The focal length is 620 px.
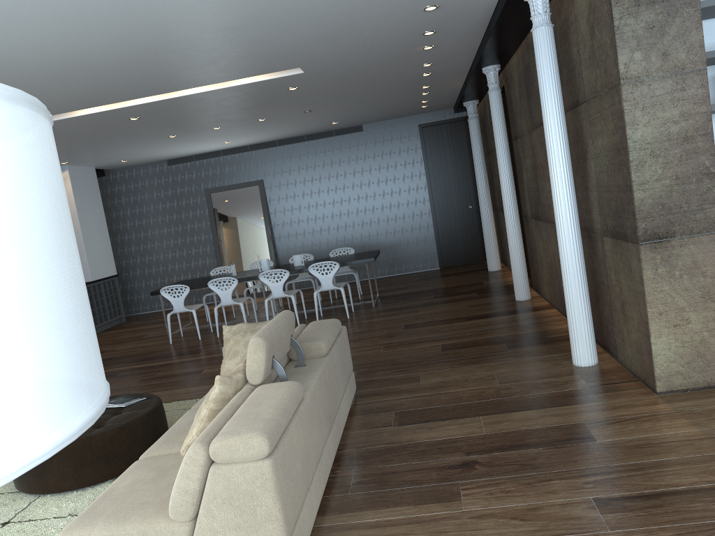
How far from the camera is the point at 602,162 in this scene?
174 inches

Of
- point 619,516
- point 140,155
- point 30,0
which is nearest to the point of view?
point 619,516

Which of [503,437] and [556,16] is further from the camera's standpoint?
[556,16]

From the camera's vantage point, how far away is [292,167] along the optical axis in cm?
1217

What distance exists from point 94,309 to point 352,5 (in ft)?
27.3

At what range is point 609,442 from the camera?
347 cm

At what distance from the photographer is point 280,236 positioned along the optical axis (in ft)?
40.6

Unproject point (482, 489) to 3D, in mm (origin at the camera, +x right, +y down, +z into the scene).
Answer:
(642, 1136, 3174)

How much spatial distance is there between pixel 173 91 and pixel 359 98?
10.2 feet

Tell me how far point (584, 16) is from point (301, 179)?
833 cm

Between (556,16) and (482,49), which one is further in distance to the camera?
(482,49)

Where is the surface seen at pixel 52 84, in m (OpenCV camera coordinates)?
(-2.67, -1.61, 5.41)

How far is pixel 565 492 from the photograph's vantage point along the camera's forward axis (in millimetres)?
3012

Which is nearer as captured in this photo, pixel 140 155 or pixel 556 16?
pixel 556 16

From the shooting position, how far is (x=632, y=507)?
9.16 ft

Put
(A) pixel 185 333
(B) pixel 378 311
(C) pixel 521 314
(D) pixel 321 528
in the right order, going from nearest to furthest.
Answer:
1. (D) pixel 321 528
2. (C) pixel 521 314
3. (B) pixel 378 311
4. (A) pixel 185 333

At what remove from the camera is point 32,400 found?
1.93ft

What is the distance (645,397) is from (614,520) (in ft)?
5.05

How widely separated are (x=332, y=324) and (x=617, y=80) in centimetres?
251

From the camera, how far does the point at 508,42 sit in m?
6.33

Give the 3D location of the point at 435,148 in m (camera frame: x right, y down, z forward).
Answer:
(1.50, -2.31, 11.95)

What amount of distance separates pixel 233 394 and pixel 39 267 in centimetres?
274

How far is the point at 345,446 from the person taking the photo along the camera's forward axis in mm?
4034
